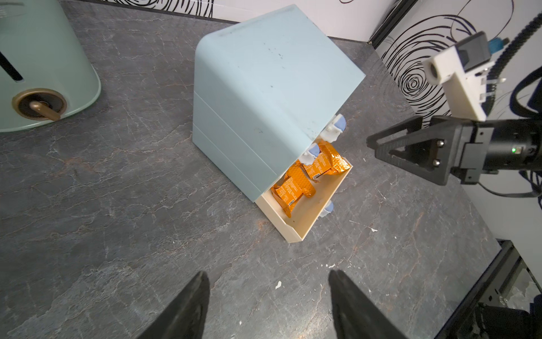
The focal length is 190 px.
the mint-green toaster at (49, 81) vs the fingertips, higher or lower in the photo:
higher
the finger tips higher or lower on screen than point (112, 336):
higher
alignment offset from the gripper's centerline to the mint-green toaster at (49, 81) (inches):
9.0 to the left / 3.0 up
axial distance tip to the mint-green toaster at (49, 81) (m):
0.154
